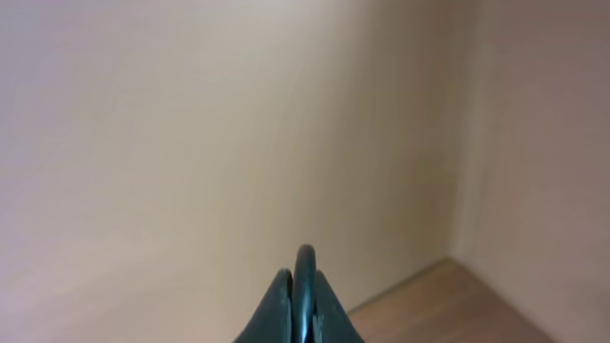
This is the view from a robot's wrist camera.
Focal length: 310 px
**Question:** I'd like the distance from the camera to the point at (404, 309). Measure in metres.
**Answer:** 0.592 metres

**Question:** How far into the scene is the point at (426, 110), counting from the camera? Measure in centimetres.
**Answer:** 44.7 centimetres

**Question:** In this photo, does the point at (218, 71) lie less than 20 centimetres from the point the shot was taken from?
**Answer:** no

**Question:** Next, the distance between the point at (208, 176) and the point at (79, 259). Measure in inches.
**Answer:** 6.8 inches

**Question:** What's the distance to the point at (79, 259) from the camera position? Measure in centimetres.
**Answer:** 34.9 centimetres

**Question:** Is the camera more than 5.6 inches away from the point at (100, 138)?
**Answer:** yes

